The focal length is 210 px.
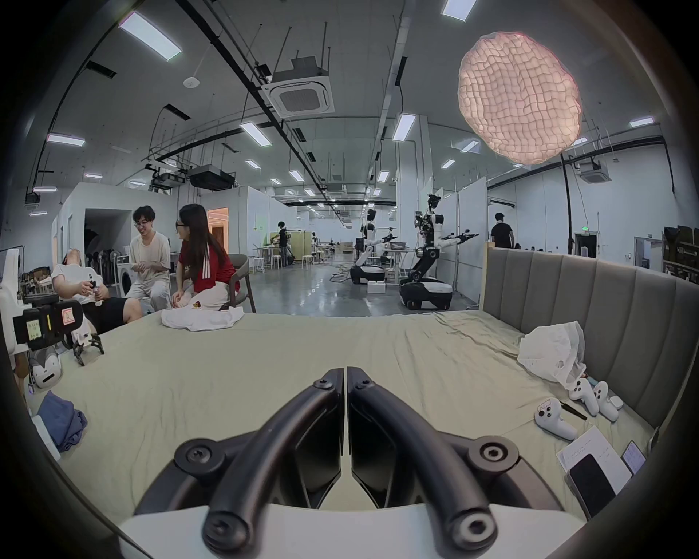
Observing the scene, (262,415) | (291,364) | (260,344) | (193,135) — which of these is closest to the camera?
(262,415)

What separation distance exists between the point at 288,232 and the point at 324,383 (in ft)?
24.05

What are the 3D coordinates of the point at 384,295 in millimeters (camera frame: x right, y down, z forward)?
(569, 247, 3324)

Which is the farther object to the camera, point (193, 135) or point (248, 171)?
point (248, 171)

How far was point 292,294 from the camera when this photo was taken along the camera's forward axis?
3.54m

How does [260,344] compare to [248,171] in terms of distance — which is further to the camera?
[248,171]

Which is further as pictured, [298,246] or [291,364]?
[298,246]

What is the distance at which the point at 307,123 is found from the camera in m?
5.32

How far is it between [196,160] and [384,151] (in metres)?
6.48

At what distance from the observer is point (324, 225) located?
7.12 m

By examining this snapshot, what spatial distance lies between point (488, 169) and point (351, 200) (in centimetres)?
555.7

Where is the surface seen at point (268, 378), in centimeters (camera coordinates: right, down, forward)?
(-22.1, 26.6, 49.2)

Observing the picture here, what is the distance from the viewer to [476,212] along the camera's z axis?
2425 mm

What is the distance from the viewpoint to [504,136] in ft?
2.63

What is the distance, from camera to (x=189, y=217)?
3.422ft

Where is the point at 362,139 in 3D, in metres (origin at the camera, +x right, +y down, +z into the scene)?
(0.406, -4.613, 5.765)

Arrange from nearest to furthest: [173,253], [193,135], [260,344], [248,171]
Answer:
[260,344] < [193,135] < [173,253] < [248,171]

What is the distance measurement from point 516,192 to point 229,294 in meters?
9.01

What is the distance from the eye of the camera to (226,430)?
29.3 cm

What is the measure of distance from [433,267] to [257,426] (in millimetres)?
4455

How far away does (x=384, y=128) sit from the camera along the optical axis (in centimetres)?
527.7

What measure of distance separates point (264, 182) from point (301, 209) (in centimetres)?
191.0

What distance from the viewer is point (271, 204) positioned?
22.702 feet
